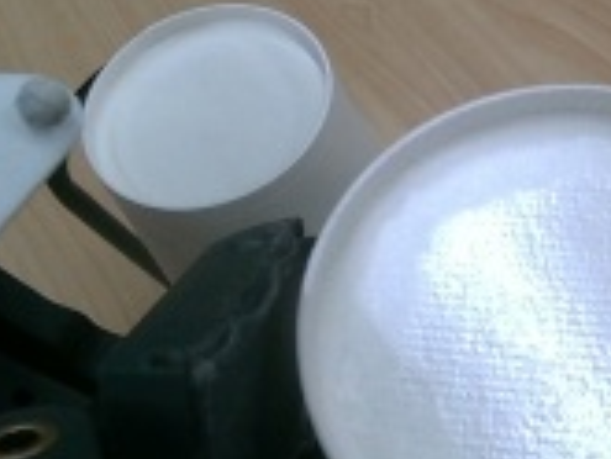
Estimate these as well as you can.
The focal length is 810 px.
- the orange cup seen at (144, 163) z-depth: Orange cup not found.
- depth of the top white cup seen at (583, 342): 7.6 centimeters.
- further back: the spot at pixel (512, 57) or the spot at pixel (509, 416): The spot at pixel (512, 57).
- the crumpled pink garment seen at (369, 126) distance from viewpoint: Not in the image.
